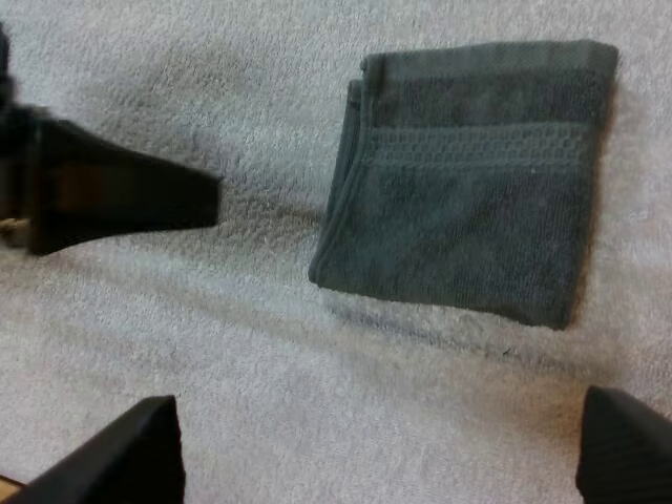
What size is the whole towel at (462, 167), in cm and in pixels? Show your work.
Real size ≈ 13.0 cm
Edge pixels: (440, 303), (484, 44)
Size in pixels = sqrt((484 - 440)^2 + (303 - 44)^2) = 263 px
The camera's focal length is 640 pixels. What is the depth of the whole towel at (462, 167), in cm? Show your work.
Distance = focal length * real size / size in pixels = 640 * 13.0 / 263 = 31.6 cm
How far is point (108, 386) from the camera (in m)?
0.36
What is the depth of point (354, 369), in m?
0.33
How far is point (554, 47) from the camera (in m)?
0.31
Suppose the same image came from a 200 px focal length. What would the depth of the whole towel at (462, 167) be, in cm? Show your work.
Distance = focal length * real size / size in pixels = 200 * 13.0 / 263 = 9.9 cm
